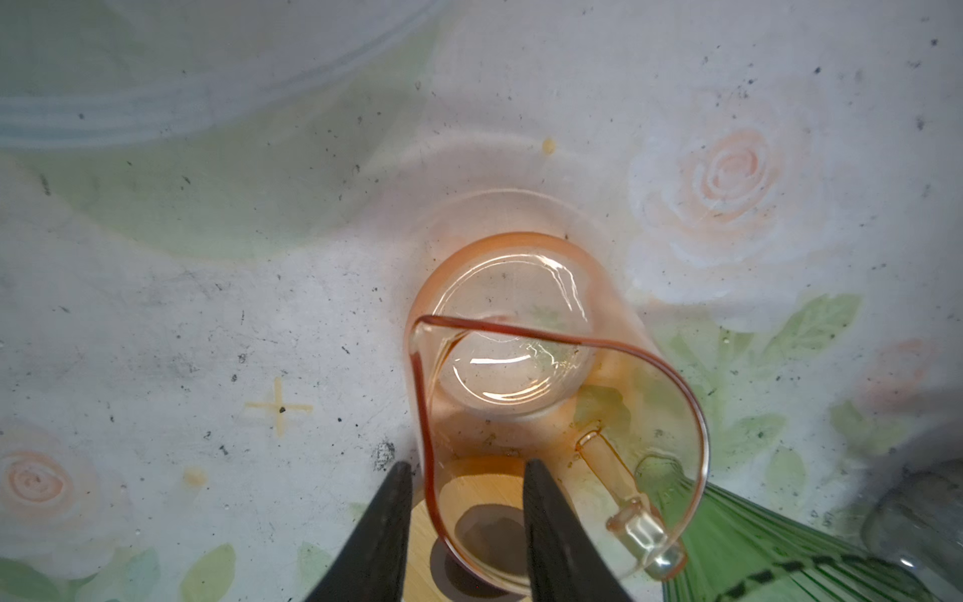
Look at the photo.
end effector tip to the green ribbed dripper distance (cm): 10.8
